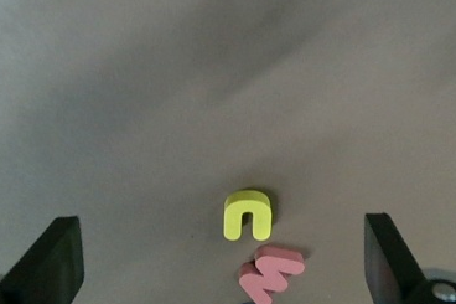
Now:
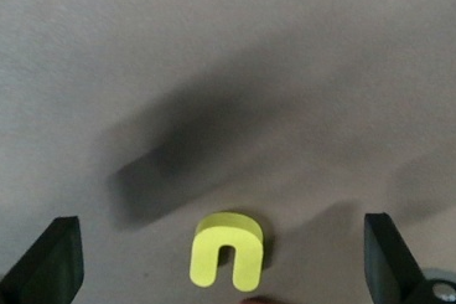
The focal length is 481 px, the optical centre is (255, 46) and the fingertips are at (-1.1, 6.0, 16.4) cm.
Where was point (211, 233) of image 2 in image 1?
[236, 205]
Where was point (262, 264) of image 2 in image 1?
[272, 222]
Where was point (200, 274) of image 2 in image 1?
[230, 232]
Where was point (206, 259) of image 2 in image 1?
[233, 222]
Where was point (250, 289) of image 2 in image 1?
[265, 239]
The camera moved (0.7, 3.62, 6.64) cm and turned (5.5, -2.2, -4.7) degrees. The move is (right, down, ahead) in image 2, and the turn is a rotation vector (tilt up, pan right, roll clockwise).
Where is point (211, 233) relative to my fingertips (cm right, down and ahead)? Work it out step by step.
In image 1: (236, 205)
Lens distortion: small
Without the rotation = (236, 205) rotated by (-5.5, 2.2, 4.7) degrees = (239, 256)
Shift in x = 239 - 211 = 28 px
Pixels from centre = 239 - 255 = -16 px
Depth = (focal length × move right - pixels from centre × move ahead) / shift = (481 × 0.7 - (-16) × 6.64) / 28 = (336.7 - (-106.24)) / 28 = 442.94 / 28 = 15.8 cm
Right of the camera = (x - centre x) × depth / focal length = (211 - 255) × 15.8 / 481 = -1.4 cm
Down from the camera = (y - centre y) × depth / focal length = (233 - 46) × 15.8 / 481 = 6.1 cm
From the fingertips = (right, down, depth) - fingertips = (-1.4, 6.1, 15.8) - (-1.1, 6.0, 16.4) = (-0.3, 0.1, -0.6) cm
Between the fingers? yes
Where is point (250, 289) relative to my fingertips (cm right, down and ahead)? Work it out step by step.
In image 1: (265, 239)
Lens distortion: small
Without the rotation = (265, 239) rotated by (-5.5, 2.2, 4.7) degrees = (266, 296)
Shift in x = 266 - 250 = 16 px
Pixels from centre = 266 - 255 = 11 px
Depth = (focal length × move right - pixels from centre × move ahead) / shift = (481 × 0.7 - 11 × 6.64) / 16 = (336.7 - 73.04) / 16 = 263.66 / 16 = 16.5 cm
Right of the camera = (x - centre x) × depth / focal length = (250 - 255) × 16.5 / 481 = -0.2 cm
Down from the camera = (y - centre y) × depth / focal length = (289 - 46) × 16.5 / 481 = 8.3 cm
From the fingertips = (right, down, depth) - fingertips = (-0.2, 8.3, 16.5) - (-1.1, 6.0, 16.4) = (0.9, 2.3, 0.1) cm
Between the fingers? no
